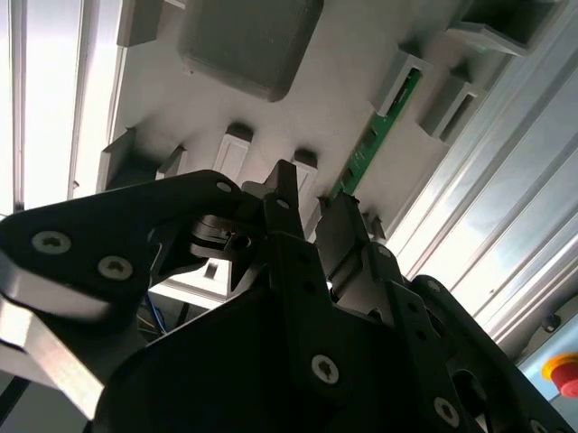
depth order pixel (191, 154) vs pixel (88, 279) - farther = pixel (191, 154)
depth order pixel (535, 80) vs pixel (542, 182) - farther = pixel (542, 182)
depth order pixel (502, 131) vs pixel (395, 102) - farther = pixel (502, 131)
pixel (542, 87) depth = 0.22m
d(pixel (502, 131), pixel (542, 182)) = 0.06m
